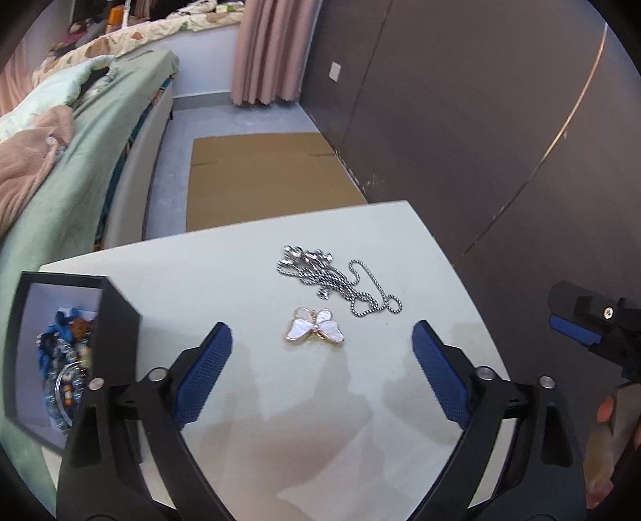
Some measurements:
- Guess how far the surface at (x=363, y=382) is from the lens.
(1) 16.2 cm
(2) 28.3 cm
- 1
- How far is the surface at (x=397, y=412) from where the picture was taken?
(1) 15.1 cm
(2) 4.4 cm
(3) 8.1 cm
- 1
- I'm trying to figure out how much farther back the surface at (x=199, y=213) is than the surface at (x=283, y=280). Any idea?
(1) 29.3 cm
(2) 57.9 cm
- 2
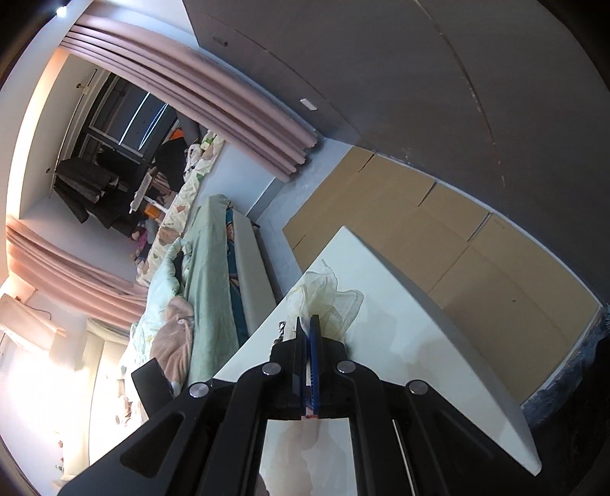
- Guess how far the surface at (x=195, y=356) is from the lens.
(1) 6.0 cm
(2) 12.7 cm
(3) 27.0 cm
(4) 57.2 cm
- 4
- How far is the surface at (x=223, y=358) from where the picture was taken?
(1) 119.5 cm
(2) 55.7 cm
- 2
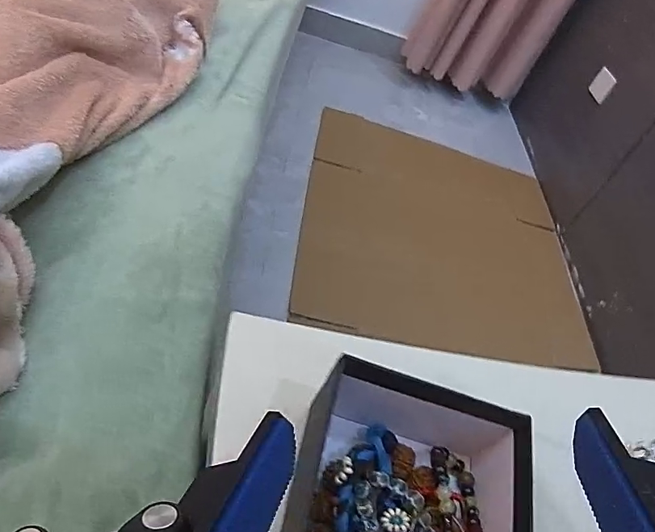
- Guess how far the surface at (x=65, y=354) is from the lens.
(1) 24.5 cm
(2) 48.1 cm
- 1
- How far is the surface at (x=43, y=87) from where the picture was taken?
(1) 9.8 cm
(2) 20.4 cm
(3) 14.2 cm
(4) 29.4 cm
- 4
